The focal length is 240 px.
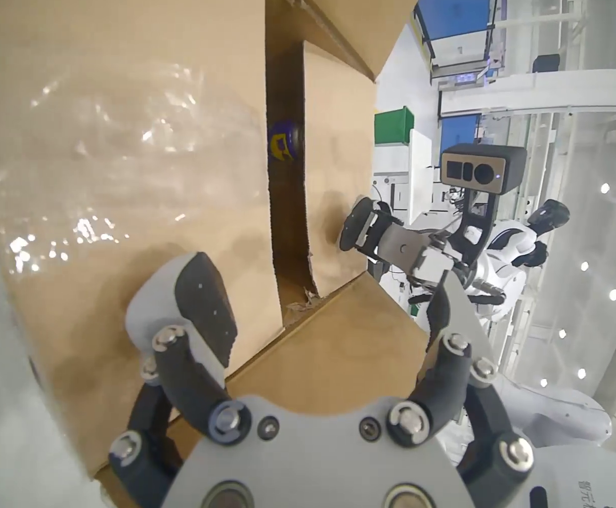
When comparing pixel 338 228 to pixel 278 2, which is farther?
pixel 338 228

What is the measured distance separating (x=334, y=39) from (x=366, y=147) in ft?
0.354

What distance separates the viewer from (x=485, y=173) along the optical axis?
0.200 meters

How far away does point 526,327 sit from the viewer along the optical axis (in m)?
5.189

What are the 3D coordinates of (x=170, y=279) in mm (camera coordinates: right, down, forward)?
(-50, 9, 89)

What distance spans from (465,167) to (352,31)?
0.157m

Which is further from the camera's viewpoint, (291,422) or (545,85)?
(545,85)

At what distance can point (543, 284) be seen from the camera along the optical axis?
5.193 m

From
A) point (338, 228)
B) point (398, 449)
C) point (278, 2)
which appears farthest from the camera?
point (338, 228)

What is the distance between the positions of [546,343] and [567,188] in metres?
3.629

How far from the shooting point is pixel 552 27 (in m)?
3.987

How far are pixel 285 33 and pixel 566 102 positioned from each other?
7.263m

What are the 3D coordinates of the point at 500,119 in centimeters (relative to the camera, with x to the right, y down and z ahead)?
(478.4, -336.8, 556.8)

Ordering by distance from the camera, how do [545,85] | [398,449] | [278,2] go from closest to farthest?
1. [398,449]
2. [278,2]
3. [545,85]

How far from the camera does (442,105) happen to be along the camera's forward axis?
220.00 inches

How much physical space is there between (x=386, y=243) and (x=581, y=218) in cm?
762.0

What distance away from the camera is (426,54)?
13.380 ft

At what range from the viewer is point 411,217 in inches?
61.09

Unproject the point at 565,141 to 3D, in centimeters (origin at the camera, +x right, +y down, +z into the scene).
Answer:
(596.5, -264.3, 487.8)

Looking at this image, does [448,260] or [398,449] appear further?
[448,260]

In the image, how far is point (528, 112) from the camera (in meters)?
4.798

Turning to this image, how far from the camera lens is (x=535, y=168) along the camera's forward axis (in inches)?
210.67

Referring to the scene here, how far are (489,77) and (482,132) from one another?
4.402 feet
